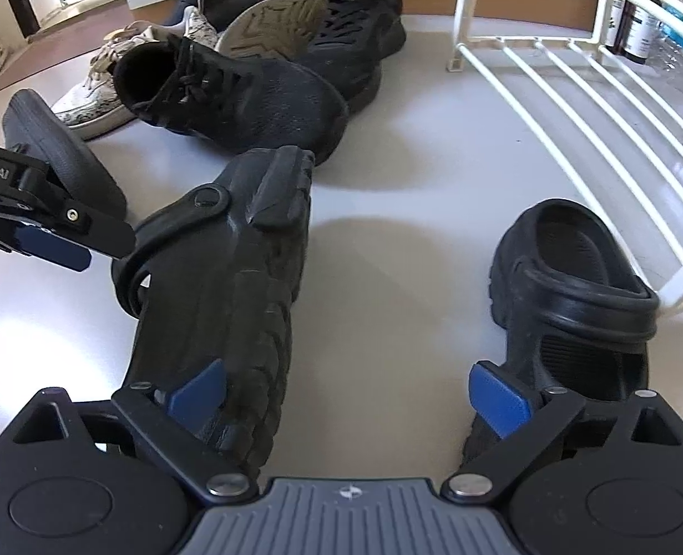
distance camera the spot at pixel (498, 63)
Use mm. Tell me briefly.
The spot at pixel (498, 63) lies at roughly 498 mm from the camera.

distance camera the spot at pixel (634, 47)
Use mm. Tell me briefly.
The spot at pixel (634, 47) lies at roughly 503 mm from the camera.

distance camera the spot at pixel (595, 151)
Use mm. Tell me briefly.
The spot at pixel (595, 151) lies at roughly 388 mm from the camera.

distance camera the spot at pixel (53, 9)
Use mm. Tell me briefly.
The spot at pixel (53, 9) lies at roughly 1010 mm from the camera.

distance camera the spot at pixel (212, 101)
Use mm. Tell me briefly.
The spot at pixel (212, 101) lies at roughly 337 mm from the camera.

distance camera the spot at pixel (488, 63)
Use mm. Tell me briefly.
The spot at pixel (488, 63) lies at roughly 498 mm from the camera.

